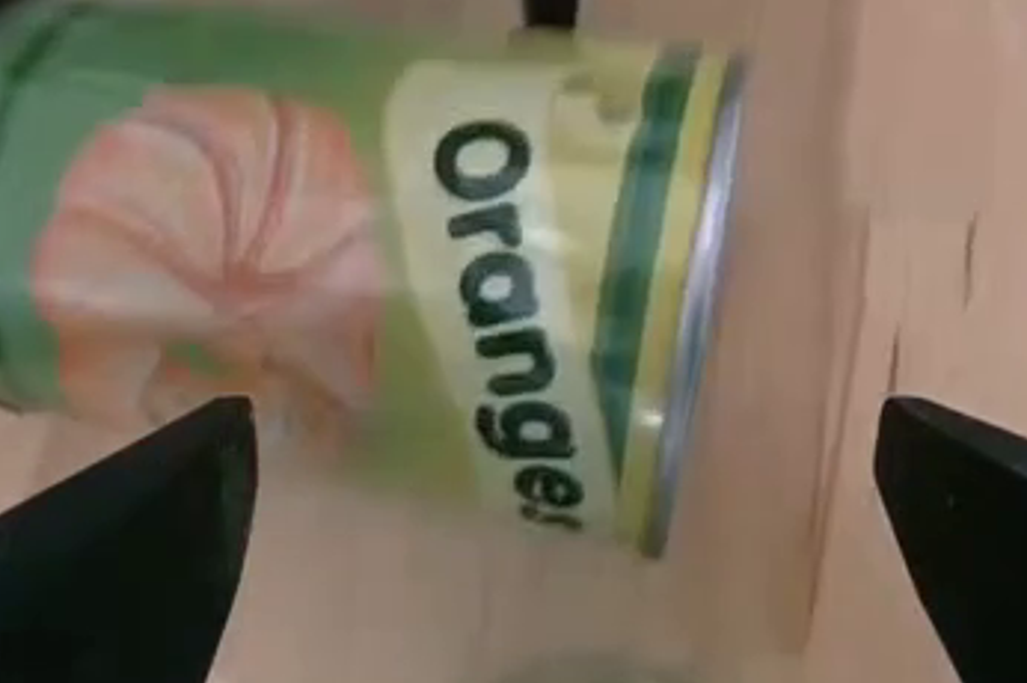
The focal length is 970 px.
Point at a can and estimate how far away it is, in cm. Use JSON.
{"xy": [363, 227], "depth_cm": 11.0}
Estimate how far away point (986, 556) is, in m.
0.088
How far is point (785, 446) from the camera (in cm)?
15.6
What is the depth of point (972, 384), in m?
0.153
